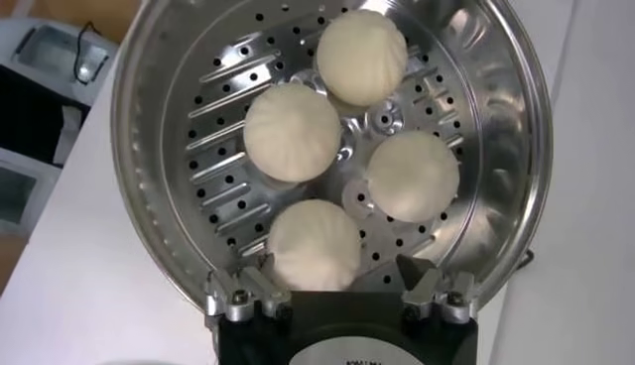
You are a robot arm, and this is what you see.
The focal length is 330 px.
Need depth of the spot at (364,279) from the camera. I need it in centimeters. The spot at (364,279) sits about 27.4 cm away.
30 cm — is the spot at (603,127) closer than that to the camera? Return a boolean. false
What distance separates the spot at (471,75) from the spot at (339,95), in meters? My estimate is 0.123 m.
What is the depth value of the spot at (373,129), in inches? Close to 11.3 in.
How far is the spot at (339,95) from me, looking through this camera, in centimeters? 27.1 cm.
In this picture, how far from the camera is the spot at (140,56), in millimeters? The spot at (140,56) sits about 196 mm away.
